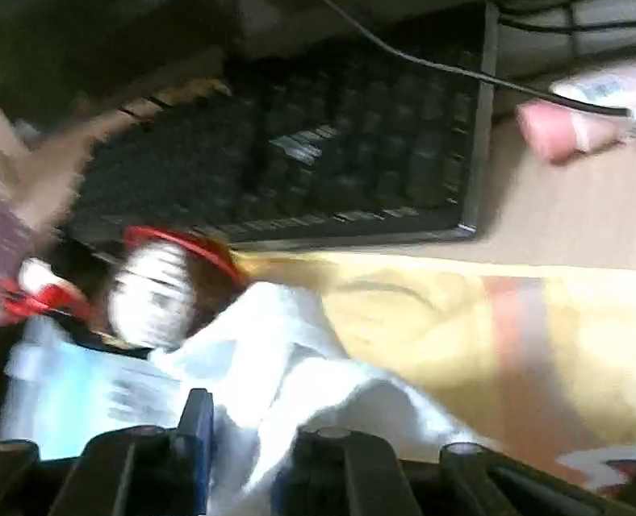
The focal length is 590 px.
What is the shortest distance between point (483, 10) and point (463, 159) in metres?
0.095

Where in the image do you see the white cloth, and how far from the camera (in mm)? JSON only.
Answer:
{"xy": [281, 343], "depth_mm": 132}

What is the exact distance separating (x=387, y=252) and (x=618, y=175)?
116 millimetres

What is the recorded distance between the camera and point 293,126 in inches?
13.81

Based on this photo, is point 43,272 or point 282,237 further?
point 43,272

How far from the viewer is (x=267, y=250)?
0.344m

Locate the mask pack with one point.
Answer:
(87, 399)

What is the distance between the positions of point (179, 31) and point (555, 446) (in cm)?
33.1

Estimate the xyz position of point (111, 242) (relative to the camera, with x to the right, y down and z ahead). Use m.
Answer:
(-0.162, -0.013, 0.457)

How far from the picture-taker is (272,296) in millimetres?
142

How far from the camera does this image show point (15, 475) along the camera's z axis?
0.076 meters

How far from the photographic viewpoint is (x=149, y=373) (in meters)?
0.156

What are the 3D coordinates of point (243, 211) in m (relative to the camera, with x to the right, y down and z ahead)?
(-0.043, -0.027, 0.351)

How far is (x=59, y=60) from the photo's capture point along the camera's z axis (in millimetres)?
490

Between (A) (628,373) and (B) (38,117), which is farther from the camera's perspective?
(B) (38,117)

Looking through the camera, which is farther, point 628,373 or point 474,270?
point 474,270

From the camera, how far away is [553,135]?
251 millimetres

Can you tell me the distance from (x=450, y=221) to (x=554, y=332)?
0.075 metres

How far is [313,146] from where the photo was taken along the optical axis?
338 mm
